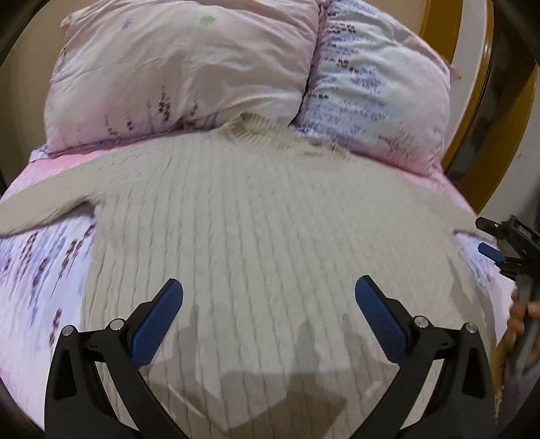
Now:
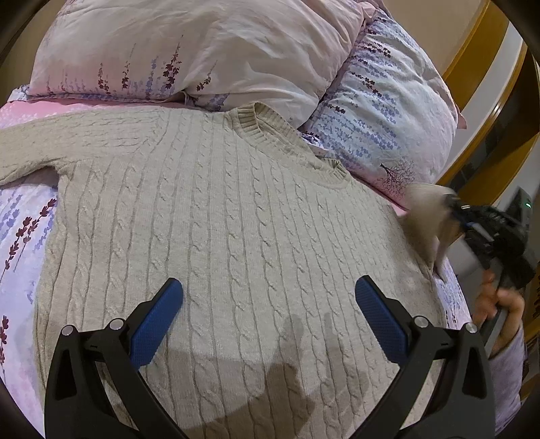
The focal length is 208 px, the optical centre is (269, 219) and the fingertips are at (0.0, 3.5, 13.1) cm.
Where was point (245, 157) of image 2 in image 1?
[241, 163]
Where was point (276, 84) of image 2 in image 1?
[256, 92]
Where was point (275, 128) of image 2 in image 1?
[266, 130]
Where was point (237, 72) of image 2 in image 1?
[218, 92]
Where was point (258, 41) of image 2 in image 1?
[226, 61]
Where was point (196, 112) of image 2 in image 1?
[195, 134]
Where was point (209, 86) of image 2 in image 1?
[199, 111]
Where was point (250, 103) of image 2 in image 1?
[237, 115]
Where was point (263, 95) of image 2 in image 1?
[246, 105]
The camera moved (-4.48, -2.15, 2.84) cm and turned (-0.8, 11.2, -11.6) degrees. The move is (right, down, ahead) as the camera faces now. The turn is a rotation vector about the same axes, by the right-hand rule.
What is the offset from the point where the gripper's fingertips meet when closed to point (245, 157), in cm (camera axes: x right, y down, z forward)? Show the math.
Same point in image 1: (241, 163)
Lens distortion: small
With the camera's turn undone = (241, 163) rotated by (0.8, -11.2, 11.6) degrees = (211, 149)
Parallax in x = 211 − 245 = -34 px
Pixels from centre = 211 − 269 = -58 px
Depth = (focal length × move right − pixels from centre × move ahead) / parallax = (208 × (-4.48) − (-58) × 2.84) / (-34) = (-931.84 − (-164.72)) / (-34) = -767.12 / (-34) = 22.6 cm
Right of the camera ≈ -2.7 cm
Down from the camera ≈ -7.0 cm
From the fingertips = (right, down, depth) − fingertips = (-2.7, -7.0, 22.6) − (0.0, 3.5, 13.1) = (-2.7, -10.5, 9.5) cm
Would the fingertips close on that exact spot? no
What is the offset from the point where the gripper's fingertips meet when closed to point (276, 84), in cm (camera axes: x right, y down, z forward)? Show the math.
Same point in image 1: (256, 92)
Lens distortion: large, but it mostly cancels out here
With the camera's turn undone = (256, 92) rotated by (0.8, -11.2, 11.6) degrees = (241, 81)
Parallax in x = 241 − 276 = -35 px
Pixels from centre = 241 − 269 = -28 px
Depth = (focal length × move right − pixels from centre × move ahead) / parallax = (208 × (-4.48) − (-28) × 2.84) / (-35) = (-931.84 − (-79.52)) / (-35) = -852.32 / (-35) = 24.4 cm
Right of the camera ≈ 1.0 cm
Down from the camera ≈ -18.6 cm
From the fingertips = (right, down, depth) − fingertips = (1.0, -18.6, 24.4) − (0.0, 3.5, 13.1) = (1.0, -22.1, 11.3) cm
Would the fingertips close on that exact spot? no
